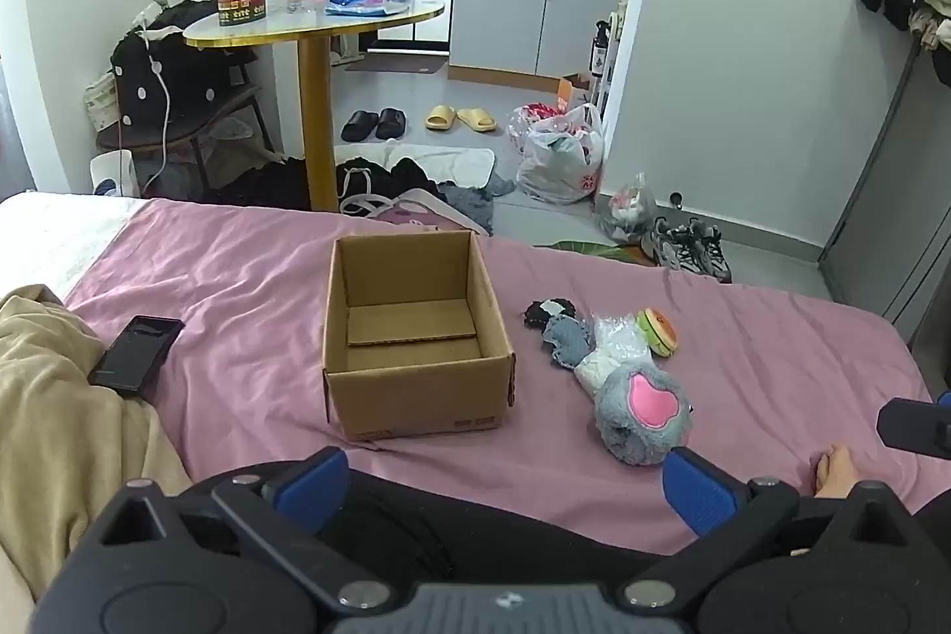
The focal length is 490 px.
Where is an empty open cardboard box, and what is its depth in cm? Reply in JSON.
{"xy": [406, 330], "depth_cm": 52.0}
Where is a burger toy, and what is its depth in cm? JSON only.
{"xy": [657, 332], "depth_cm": 51.9}
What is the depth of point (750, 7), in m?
1.01
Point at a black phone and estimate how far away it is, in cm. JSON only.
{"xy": [136, 355], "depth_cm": 42.1}
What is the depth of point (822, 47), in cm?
103.3
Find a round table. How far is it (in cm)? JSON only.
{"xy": [315, 25], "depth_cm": 63.9}
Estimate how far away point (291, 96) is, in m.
1.47
